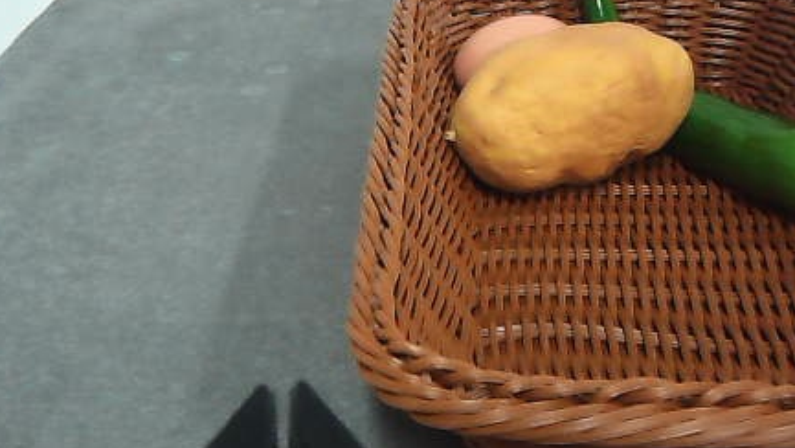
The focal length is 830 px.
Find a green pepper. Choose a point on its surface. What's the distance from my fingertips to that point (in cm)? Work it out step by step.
Where the fingertips would meet: at (290, 408), depth ≈ 12.3 cm
Green pepper: at (757, 151), depth ≈ 30.7 cm
Ahead = object depth − fingertip depth = 30.7 − 12.3 = 18.4 cm
Right of the fingertips ≈ 17.2 cm
Down from the fingertips ≈ -5.1 cm
Straight-line distance = √(ahead² + right² + down²) = √(18.4² + 17.2² + (-5.1)²) = 25.7 cm
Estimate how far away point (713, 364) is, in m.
0.258
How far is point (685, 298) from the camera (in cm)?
28.3
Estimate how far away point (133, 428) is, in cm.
27.7
